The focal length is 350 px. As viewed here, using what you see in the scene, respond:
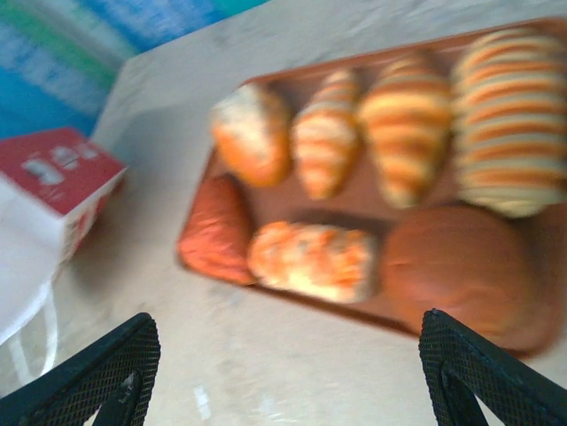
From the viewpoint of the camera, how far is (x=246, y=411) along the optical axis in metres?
0.310

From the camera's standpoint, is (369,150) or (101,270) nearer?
(369,150)

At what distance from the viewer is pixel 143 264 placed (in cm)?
47.7

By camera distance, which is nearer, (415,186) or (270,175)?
(415,186)

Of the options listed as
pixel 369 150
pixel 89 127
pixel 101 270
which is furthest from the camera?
pixel 89 127

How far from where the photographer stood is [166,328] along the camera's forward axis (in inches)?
15.94

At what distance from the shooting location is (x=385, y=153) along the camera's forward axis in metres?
0.286

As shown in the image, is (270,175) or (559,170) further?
(270,175)

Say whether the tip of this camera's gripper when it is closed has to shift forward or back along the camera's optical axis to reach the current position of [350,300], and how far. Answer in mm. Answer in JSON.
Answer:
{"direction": "forward", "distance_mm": 165}

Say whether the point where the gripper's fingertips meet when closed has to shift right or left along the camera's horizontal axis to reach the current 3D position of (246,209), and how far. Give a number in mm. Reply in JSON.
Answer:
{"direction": "left", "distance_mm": 42}

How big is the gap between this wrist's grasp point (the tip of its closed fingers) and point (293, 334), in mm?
230

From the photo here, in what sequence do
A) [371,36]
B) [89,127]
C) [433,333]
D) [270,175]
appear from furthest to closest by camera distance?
[89,127], [371,36], [270,175], [433,333]

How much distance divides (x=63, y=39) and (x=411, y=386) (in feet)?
3.013

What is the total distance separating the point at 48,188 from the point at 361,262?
1.216 ft

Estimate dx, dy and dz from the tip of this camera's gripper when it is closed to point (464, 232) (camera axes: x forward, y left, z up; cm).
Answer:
(12.4, -11.4, 1.9)

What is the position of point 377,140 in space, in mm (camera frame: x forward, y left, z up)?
(291, -79, 59)

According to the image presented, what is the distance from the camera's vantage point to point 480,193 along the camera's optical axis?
235 mm

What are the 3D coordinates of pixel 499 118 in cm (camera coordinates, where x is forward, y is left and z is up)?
(23.6, -14.8, 6.3)

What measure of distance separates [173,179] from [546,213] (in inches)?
17.43

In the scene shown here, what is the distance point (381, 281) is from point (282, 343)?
10.9 cm

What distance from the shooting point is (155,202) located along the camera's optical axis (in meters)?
0.516

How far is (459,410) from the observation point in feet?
0.259

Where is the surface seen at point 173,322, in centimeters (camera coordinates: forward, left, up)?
(40.3, 12.9, -13.0)

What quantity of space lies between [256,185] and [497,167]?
0.232 metres

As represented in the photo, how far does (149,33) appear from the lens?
28.61 inches

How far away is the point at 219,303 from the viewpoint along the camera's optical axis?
0.374m

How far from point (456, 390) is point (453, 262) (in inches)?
5.78
